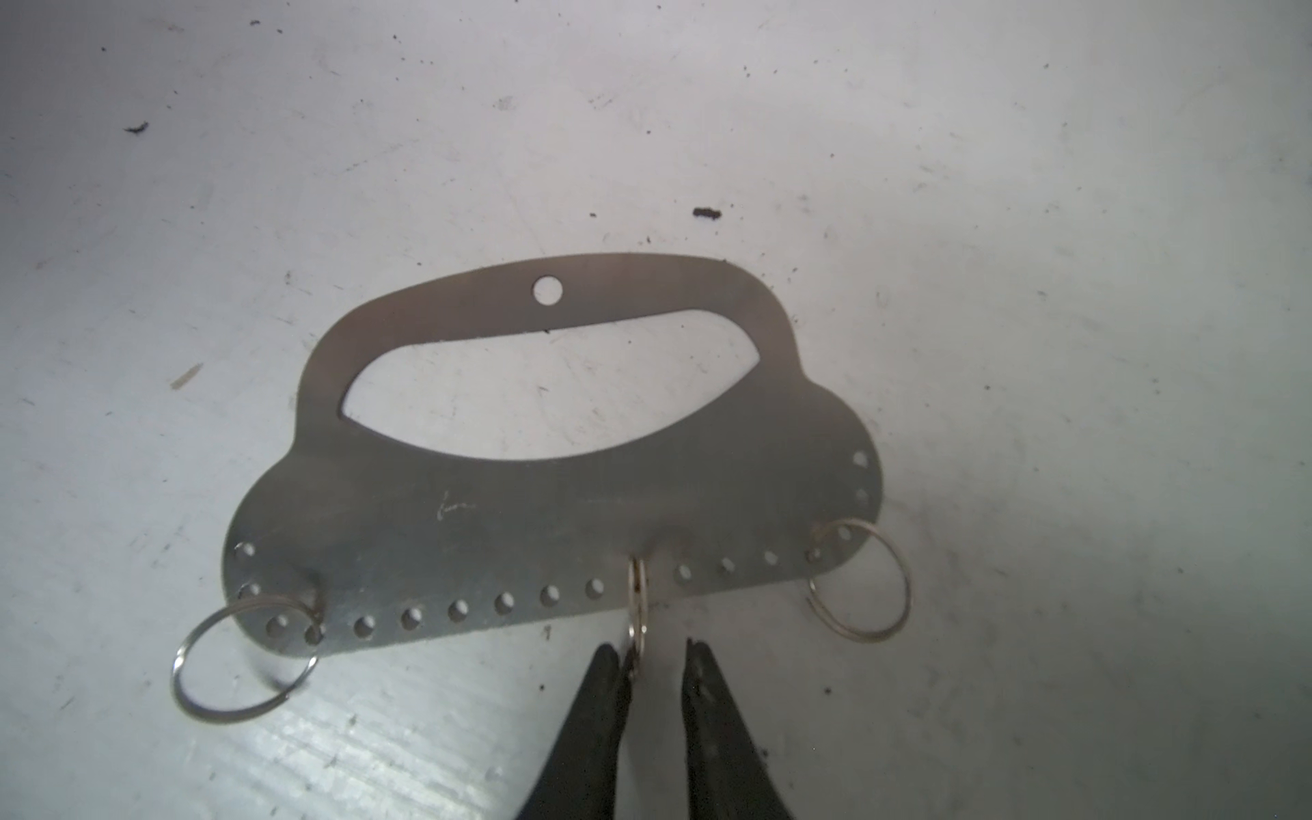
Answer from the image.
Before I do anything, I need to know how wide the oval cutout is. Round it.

That'd be about 3 cm.

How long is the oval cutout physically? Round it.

Roughly 10 cm.

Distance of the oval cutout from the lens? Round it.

That's 12 cm.

